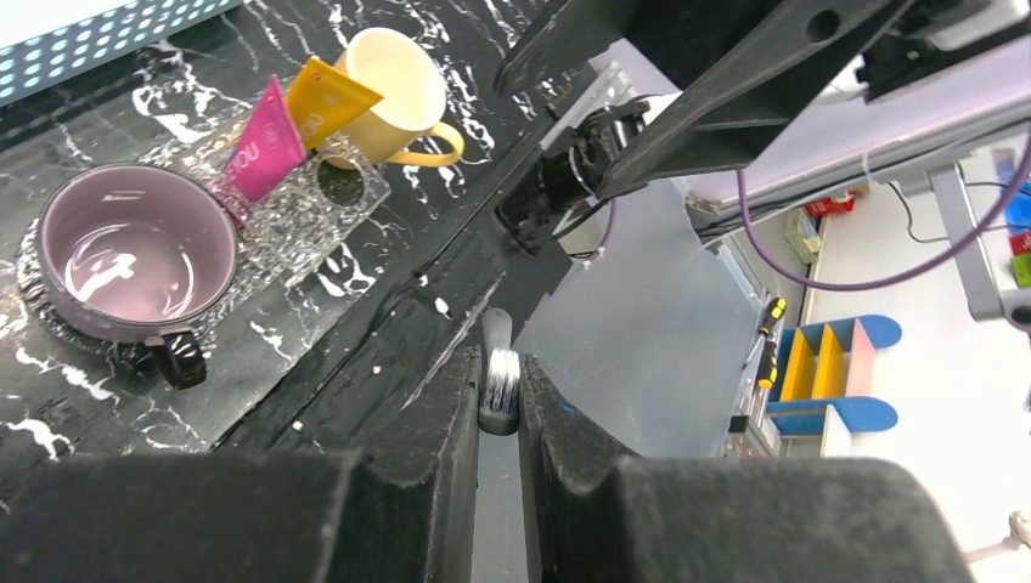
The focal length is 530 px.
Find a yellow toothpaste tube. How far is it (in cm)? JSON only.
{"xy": [330, 95], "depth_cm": 30.9}
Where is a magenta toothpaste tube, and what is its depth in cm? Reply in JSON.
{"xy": [265, 152], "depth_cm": 28.8}
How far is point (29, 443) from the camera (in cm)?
29.2
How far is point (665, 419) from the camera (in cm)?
68.9
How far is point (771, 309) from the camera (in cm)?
95.0
